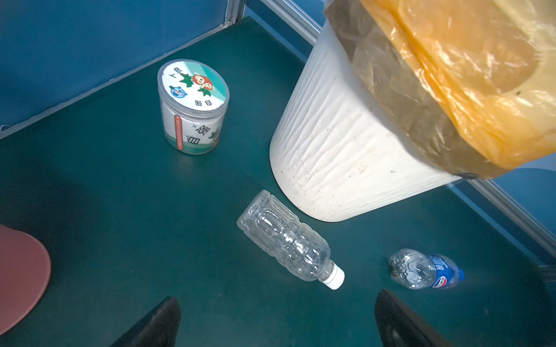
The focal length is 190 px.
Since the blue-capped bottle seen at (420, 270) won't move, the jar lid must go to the right in the image to meet it.
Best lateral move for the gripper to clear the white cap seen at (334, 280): left.
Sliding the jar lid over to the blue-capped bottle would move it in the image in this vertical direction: down.
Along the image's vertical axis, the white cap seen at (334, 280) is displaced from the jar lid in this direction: down.
